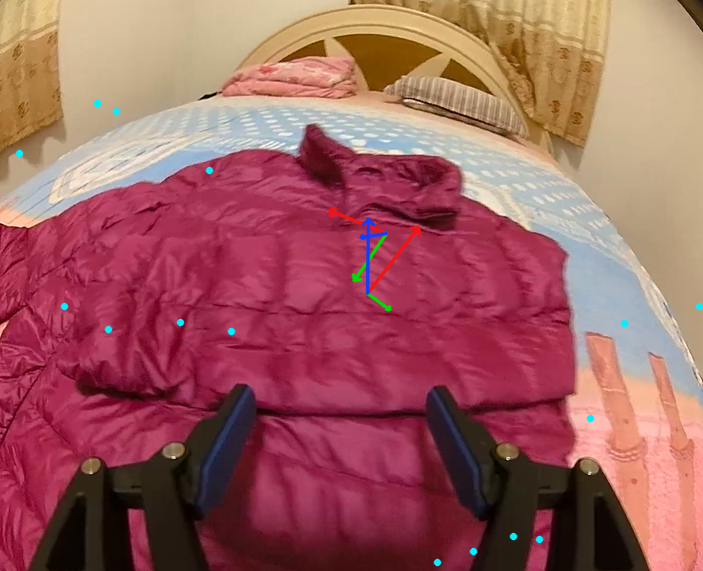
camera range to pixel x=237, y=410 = 9cm
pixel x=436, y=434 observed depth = 10cm
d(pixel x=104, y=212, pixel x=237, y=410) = 29cm
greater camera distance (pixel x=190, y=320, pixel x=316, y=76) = Pixel x=316, y=76
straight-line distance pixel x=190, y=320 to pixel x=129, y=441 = 8cm
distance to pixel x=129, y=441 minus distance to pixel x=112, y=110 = -108cm
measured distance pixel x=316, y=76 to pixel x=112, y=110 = 128cm
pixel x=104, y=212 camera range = 23cm
